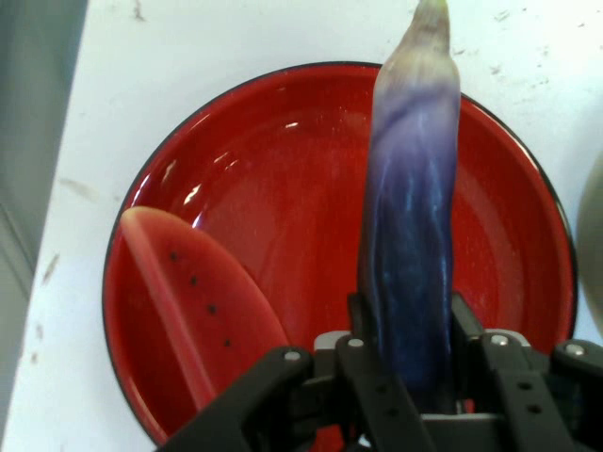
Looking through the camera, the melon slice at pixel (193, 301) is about 265 mm away.
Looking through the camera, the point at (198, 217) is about 346 mm away.
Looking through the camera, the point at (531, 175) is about 289 mm away.
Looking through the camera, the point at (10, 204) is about 649 mm away.
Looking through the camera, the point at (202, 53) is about 380 mm away.
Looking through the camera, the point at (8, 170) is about 661 mm away.
